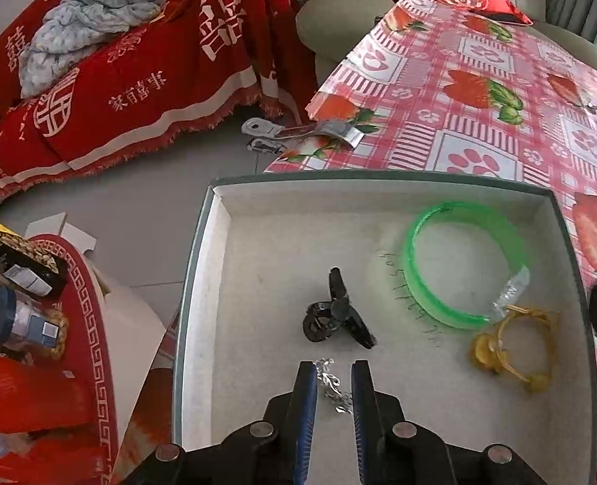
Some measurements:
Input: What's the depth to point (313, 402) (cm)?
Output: About 9.3 centimeters.
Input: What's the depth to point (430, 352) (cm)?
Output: About 13.8 centimeters.
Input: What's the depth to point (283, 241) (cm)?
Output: About 18.1 centimeters.
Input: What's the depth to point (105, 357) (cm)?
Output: About 38.2 centimeters.
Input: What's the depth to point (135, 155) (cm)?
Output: About 99.1 centimeters.
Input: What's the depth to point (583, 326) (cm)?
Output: About 10.5 centimeters.
